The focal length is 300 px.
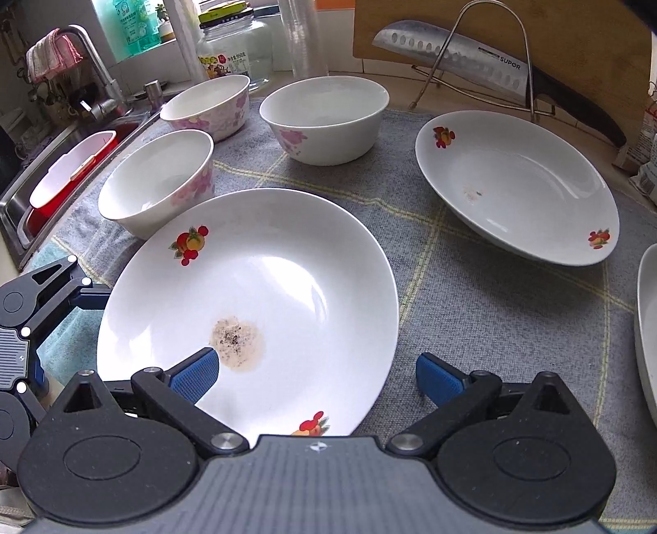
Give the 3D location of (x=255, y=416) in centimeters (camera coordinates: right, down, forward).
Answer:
(-3.3, 7.0, 14.5)

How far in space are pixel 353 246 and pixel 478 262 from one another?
0.086 metres

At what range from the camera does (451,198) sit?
19.9 cm

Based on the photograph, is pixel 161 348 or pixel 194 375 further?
pixel 161 348

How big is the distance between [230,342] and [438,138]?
22.3 cm

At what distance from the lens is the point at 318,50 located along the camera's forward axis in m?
0.318

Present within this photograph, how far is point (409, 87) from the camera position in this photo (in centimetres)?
33.1

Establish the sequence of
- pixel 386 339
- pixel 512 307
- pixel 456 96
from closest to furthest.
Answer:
pixel 386 339
pixel 512 307
pixel 456 96

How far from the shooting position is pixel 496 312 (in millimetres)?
161

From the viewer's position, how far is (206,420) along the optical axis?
0.063 meters

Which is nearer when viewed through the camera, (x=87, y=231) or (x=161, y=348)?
(x=161, y=348)

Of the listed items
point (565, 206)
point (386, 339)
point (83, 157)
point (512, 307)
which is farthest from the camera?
point (83, 157)

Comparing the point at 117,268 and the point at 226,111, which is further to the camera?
the point at 226,111

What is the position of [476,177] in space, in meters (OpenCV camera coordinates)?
(0.129, -0.084, 0.216)

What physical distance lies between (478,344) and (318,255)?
10.8 cm

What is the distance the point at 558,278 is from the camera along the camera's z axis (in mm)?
164

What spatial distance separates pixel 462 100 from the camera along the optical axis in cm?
29.9

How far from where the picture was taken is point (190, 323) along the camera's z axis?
181 mm

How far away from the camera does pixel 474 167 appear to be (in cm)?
22.2

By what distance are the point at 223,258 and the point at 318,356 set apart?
9.7cm

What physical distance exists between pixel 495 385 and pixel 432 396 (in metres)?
0.044

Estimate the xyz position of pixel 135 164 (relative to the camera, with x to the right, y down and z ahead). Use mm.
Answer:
(-169, -107, 231)

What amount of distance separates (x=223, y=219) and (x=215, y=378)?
115mm
